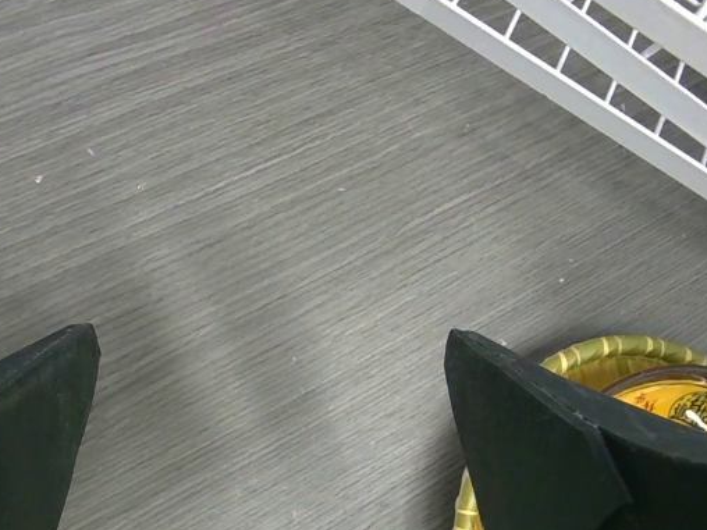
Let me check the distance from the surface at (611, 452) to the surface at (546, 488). Approx. 21 millimeters.
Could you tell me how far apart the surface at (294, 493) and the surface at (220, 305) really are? Approx. 82 millimeters.
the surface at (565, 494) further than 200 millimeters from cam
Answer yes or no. No.
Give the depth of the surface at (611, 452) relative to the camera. Approx. 81 millimeters.
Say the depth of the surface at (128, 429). Approx. 224 millimeters.
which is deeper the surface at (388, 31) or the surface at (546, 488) The surface at (388, 31).
